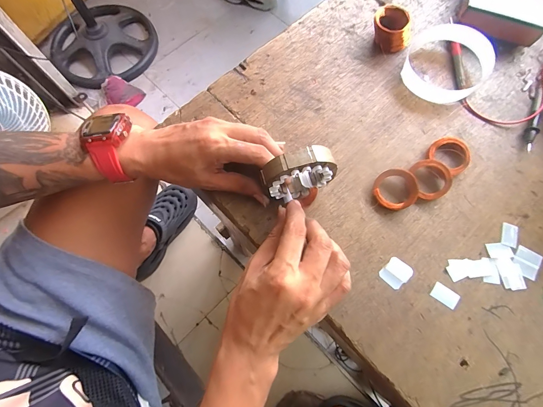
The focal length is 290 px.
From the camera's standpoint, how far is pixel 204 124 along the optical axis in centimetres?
27.3

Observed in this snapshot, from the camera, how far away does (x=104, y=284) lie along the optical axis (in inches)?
14.87

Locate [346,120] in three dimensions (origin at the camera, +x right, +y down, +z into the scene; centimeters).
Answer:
(9.1, -10.1, 35.1)

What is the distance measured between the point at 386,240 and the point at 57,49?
1.579 m

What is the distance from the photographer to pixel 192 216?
0.816 metres

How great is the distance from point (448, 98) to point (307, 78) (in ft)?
0.569

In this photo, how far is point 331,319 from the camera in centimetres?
28.0

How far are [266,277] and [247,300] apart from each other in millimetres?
29

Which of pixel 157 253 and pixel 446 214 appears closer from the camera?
pixel 446 214

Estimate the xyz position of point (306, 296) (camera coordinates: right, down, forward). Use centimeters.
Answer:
(2.8, 7.6, 23.4)

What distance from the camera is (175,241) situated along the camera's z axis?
797 mm

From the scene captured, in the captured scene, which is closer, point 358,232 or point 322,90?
point 358,232

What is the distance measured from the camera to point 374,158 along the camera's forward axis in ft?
1.100

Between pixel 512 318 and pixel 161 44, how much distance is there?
1.433 metres

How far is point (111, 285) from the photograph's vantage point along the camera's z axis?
386 mm

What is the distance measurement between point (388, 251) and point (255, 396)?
7.35 inches

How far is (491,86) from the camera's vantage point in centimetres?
36.7

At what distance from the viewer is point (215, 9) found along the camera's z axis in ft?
4.292

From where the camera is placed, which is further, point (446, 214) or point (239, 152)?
point (446, 214)

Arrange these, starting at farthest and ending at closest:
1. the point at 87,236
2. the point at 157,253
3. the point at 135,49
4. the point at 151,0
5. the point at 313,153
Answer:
1. the point at 151,0
2. the point at 135,49
3. the point at 157,253
4. the point at 87,236
5. the point at 313,153

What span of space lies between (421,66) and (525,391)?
368 mm

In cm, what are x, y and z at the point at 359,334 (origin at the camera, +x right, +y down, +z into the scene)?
(8.4, 12.5, 27.4)

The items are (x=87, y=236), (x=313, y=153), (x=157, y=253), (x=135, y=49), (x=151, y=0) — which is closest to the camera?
(x=313, y=153)
